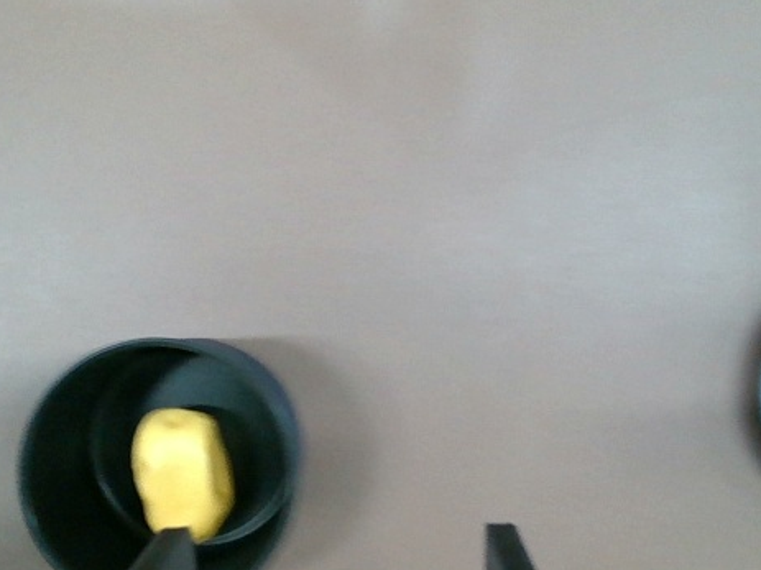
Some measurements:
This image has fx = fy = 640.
[request] Which horizontal direction must the potato itself travel to be centred in the picture?
[reply] Right.
[request] Direction check: does moving the potato to the pot near 66,510 mean going left or right in the image?
[reply] Left.
[request] Is the potato skinnier than 0.035 m? (Y/N)
[reply] N.
